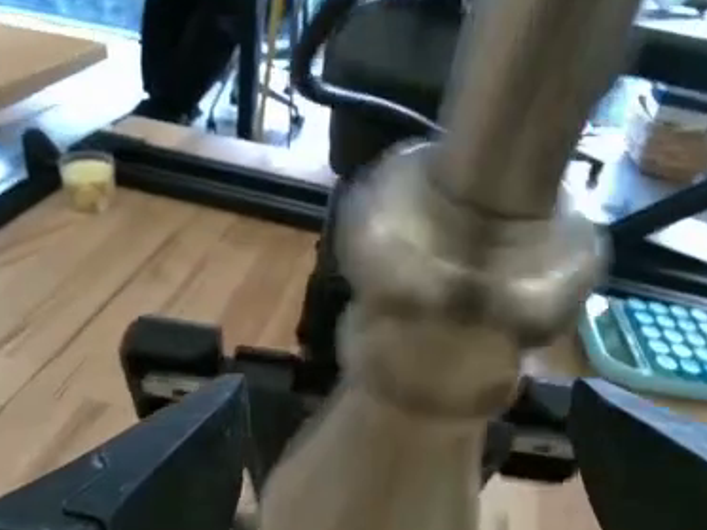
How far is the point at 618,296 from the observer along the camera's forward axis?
0.617m

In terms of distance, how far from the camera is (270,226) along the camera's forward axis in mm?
672

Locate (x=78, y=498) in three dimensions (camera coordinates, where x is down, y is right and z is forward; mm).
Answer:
(24, -29, 62)

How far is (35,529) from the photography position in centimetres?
5.5

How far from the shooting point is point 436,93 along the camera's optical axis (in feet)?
0.708

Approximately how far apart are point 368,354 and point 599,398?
61 millimetres

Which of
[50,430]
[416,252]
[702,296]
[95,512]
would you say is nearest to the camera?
[95,512]

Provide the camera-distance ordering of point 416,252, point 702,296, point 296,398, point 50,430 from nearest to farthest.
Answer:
point 416,252
point 296,398
point 50,430
point 702,296

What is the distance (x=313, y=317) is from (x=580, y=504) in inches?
11.02

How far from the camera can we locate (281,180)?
28.39 inches

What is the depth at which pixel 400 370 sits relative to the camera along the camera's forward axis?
0.138m

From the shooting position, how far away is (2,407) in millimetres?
406

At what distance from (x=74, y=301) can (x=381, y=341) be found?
1.453 feet

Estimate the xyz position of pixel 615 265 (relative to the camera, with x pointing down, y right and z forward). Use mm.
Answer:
(2, 276, 653)

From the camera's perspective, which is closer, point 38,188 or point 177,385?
point 177,385

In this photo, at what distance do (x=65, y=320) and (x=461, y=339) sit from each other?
0.440 m

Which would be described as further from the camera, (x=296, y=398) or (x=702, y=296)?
(x=702, y=296)

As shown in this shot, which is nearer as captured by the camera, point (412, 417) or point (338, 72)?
point (412, 417)

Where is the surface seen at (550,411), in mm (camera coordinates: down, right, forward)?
(51, 68, 211)

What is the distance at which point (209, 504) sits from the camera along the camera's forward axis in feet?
0.281

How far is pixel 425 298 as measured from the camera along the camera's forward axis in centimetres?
13.2

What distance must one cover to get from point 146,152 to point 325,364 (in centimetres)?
57.0

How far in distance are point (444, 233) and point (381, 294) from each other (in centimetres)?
1.9
